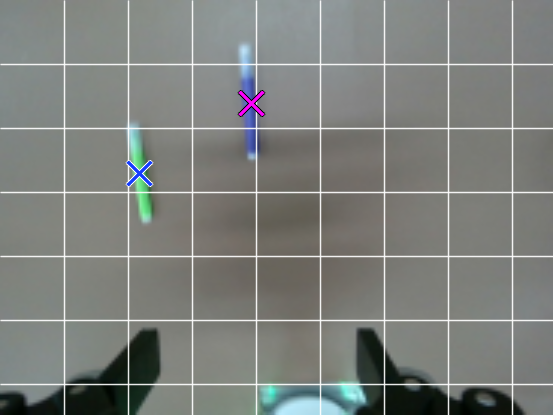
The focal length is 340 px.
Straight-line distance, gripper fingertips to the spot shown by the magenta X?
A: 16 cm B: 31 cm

B: 31 cm

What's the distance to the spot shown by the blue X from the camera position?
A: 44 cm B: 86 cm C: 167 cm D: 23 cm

A: 44 cm

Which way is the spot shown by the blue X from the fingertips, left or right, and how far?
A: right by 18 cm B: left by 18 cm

B: left by 18 cm

